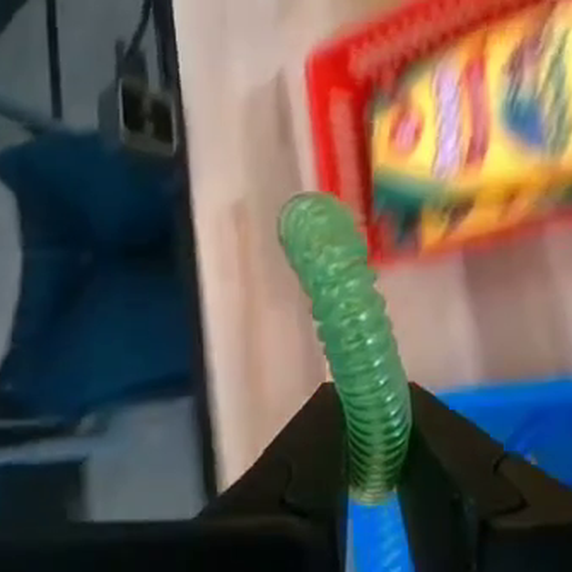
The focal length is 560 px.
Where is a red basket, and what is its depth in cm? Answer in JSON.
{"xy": [359, 60], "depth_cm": 26.8}
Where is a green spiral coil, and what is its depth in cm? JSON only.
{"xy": [321, 239], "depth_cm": 8.2}
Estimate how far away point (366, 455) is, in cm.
8.9
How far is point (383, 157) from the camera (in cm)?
25.9
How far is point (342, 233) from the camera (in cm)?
8.3
